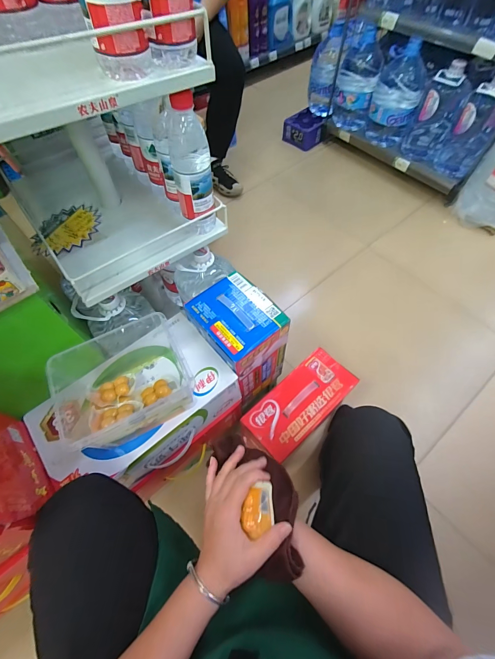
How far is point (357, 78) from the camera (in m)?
1.311
